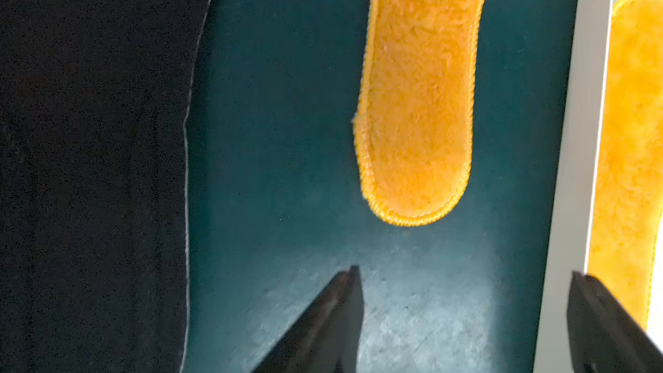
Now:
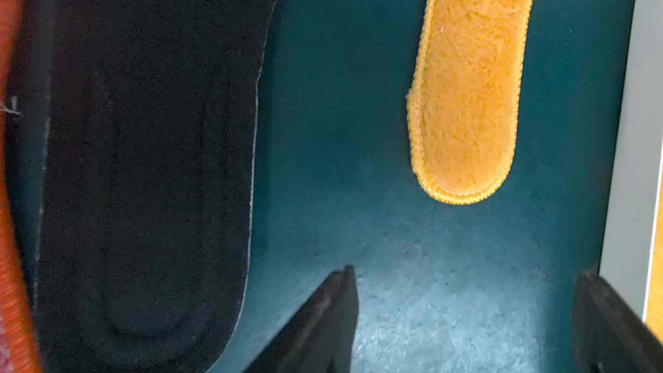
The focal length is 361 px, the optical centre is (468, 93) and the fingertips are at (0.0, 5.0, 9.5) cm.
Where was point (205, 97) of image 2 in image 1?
[130, 142]
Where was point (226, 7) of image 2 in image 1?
[146, 45]
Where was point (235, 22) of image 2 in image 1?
[158, 61]
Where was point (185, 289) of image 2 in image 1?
[120, 346]
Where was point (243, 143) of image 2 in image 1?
[174, 188]
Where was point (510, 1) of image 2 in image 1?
[457, 12]
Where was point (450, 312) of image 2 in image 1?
[412, 334]
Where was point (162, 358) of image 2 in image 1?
out of view
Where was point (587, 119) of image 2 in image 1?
[545, 125]
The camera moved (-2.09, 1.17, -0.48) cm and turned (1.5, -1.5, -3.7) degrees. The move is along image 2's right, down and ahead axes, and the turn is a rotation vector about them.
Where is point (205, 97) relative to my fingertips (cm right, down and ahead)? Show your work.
In image 1: (130, 142)
Lens distortion: small
Without the rotation = (130, 142) rotated by (-1.5, 1.5, 3.7) degrees = (144, 129)
Disparity in x = 144 - 205 = -61 px
Pixels from centre = 144 - 468 = -324 px
Depth = (focal length · move right - pixels from centre · move ahead) / disparity = (361 · (-2.09) - (-324) · (-0.48)) / (-61) = (-754.49 - 155.52) / (-61) = -910.01 / (-61) = 14.9 cm
Right of the camera = (x - centre x) · depth / focal length = (205 - 468) · 14.9 / 361 = -10.9 cm
Down from the camera = (y - centre y) · depth / focal length = (97 - 93) · 14.9 / 361 = 0.2 cm
From the fingertips = (right, down, depth) - fingertips = (-10.9, 0.2, 14.9) - (0.0, 5.0, 9.5) = (-10.9, -4.8, 5.4) cm
Between the fingers? no
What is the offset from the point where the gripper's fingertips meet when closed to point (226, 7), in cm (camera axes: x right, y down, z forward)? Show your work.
In image 1: (146, 45)
Lens distortion: small
Without the rotation = (146, 45) rotated by (-1.5, 1.5, 3.7) degrees = (167, 36)
Disparity in x = 167 - 226 = -59 px
Pixels from centre = 167 - 468 = -301 px
Depth = (focal length · move right - pixels from centre · move ahead) / disparity = (361 · (-2.09) - (-301) · (-0.48)) / (-59) = (-754.49 - 144.48) / (-59) = -898.97 / (-59) = 15.2 cm
Right of the camera ≈ -10.2 cm
Down from the camera ≈ -3.4 cm
From the fingertips = (right, down, depth) - fingertips = (-10.2, -3.4, 15.2) - (0.0, 5.0, 9.5) = (-10.2, -8.4, 5.7) cm
Between the fingers? no
